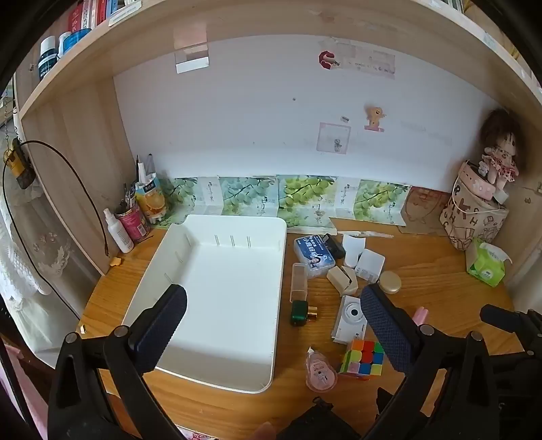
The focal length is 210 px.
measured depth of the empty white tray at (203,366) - 27.1 centimeters
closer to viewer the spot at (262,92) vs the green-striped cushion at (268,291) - not in frame
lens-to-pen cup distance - 44.9 centimeters
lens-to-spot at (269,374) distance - 26.5 centimeters
